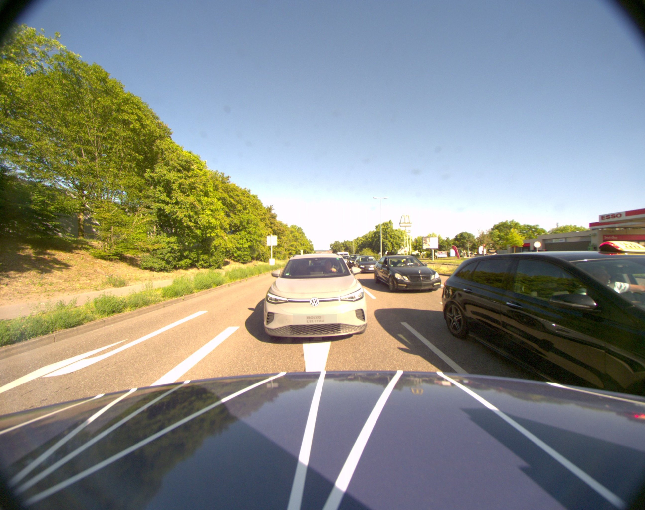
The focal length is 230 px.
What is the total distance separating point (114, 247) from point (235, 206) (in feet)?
63.2

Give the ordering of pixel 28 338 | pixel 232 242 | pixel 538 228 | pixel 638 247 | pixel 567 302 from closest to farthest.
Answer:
pixel 567 302 → pixel 28 338 → pixel 232 242 → pixel 638 247 → pixel 538 228

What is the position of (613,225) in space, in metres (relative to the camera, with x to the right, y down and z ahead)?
(41.46, -4.49, 32.41)

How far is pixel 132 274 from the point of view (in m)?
13.2

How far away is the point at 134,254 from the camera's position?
43.3 ft

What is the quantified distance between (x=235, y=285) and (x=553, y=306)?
1369 centimetres

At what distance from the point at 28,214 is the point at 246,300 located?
34.1ft

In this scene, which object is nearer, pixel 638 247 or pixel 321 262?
pixel 321 262

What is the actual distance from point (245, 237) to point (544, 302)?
29.0m

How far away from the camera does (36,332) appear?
4.33 meters

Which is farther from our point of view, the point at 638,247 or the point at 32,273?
the point at 638,247

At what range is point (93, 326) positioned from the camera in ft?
17.8

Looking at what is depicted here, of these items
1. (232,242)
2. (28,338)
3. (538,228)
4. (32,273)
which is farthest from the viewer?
(538,228)

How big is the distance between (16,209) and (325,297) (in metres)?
14.2

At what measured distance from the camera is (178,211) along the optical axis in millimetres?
13724

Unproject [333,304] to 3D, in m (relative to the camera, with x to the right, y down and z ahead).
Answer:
(0.16, 0.77, 3.70)

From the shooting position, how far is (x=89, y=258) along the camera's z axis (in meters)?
12.5

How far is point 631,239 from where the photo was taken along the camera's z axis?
3464 cm

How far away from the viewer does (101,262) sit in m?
12.7

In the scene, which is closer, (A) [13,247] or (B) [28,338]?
(B) [28,338]

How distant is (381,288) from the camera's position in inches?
432

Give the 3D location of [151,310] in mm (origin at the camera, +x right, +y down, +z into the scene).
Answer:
(-5427, 1676, 7153)

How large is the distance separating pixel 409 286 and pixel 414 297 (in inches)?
20.2
